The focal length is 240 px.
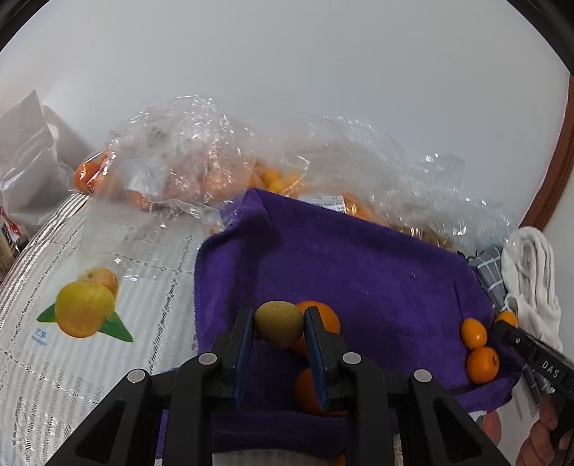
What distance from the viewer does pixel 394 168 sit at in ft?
0.98

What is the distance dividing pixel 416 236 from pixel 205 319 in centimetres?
29.6

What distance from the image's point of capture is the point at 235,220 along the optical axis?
174 mm

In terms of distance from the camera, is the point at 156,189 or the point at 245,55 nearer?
the point at 156,189

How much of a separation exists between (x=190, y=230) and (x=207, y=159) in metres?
0.07

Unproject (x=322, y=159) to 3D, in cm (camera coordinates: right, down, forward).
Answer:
(4.3, -9.0, 27.7)

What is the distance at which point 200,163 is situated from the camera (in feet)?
0.73

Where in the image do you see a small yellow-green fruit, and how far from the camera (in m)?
[278, 323], 0.111 m

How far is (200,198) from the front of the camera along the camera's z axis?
21.3 cm

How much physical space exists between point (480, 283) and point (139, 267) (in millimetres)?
471

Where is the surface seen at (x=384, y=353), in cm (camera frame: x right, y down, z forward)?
(8.3, 9.8, 16.7)

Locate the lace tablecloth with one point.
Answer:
[69,364]

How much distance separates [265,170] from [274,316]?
20.1cm

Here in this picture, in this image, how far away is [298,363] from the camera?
0.468ft

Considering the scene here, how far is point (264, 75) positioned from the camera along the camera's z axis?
0.27 meters

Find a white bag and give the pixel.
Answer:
[19, 158]

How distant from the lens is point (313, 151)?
27.7 centimetres

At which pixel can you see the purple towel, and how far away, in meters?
[359,263], 0.254 meters

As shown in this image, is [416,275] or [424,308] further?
[416,275]

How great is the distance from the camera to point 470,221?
0.908ft

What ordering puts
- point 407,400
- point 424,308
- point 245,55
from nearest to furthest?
point 407,400 → point 424,308 → point 245,55
